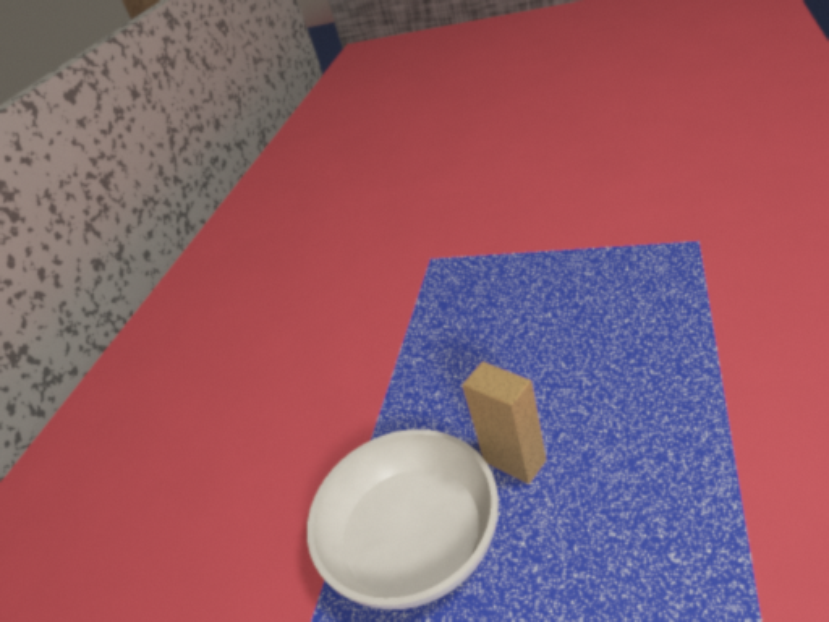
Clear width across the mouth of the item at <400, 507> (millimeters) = 112
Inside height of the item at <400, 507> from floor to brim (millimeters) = 24
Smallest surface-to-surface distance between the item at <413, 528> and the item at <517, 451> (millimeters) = 7
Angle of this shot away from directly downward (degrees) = 52
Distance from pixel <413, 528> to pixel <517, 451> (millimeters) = 83
